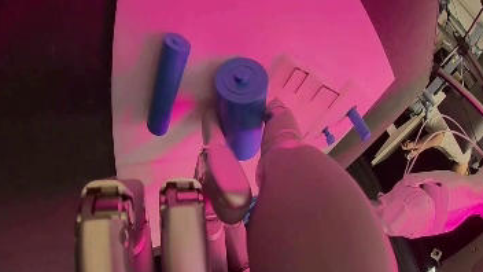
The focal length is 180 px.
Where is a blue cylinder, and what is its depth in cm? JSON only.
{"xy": [174, 51], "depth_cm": 7.2}
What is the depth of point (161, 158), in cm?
14.1
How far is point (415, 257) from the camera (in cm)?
192.4
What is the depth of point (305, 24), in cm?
11.4
